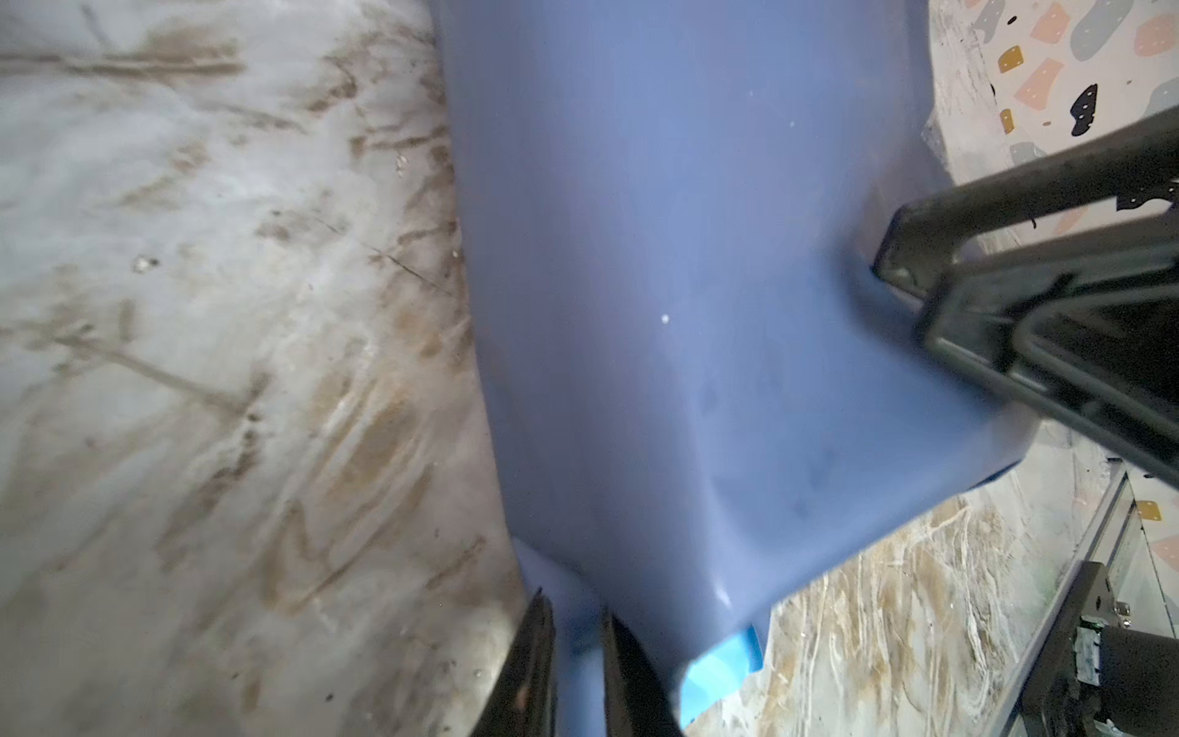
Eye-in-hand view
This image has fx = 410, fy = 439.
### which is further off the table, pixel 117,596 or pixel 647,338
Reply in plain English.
Pixel 647,338 is higher.

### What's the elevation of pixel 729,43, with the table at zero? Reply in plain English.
It's 78 millimetres up.

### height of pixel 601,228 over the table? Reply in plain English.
It's 72 millimetres up.

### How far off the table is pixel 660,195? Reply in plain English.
It's 76 millimetres up.

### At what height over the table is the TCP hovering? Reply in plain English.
The tips are 31 millimetres up.

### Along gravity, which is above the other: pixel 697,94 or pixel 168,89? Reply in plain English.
It's pixel 697,94.

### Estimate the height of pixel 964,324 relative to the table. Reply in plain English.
It's 91 millimetres up.

